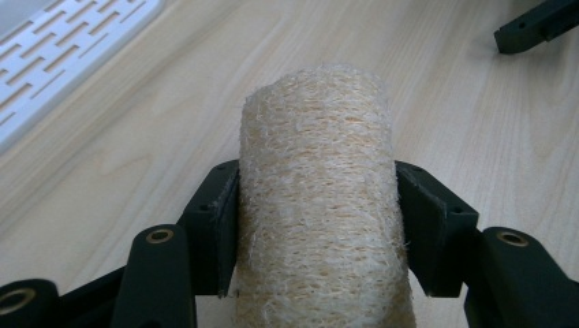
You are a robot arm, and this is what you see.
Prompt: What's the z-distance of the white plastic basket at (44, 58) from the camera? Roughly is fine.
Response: About 161 mm.

